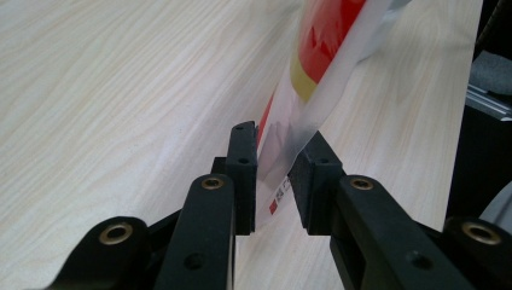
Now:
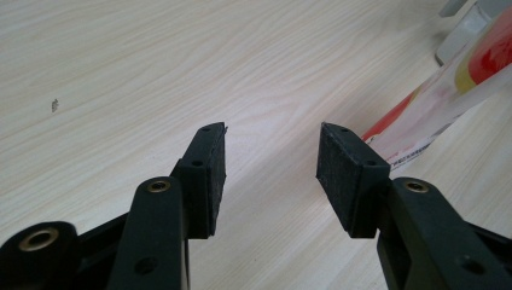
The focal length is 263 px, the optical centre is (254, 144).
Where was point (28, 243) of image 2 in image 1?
on the gripper
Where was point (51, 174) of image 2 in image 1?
out of view
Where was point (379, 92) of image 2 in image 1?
[257, 95]
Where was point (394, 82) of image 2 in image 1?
[271, 79]
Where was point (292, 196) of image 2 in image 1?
hidden
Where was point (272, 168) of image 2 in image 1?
hidden
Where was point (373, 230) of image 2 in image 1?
on the gripper
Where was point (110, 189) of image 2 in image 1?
out of view
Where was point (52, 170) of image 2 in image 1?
out of view
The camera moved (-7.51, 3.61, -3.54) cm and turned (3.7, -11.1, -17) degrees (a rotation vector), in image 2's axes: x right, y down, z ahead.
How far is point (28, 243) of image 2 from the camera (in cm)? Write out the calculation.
In image 1: it moves with the camera, so can't triangulate
Depth ≈ 5.6 cm
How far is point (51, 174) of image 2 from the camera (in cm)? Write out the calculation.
In image 1: out of view, so can't triangulate
Depth ≈ 21.1 cm
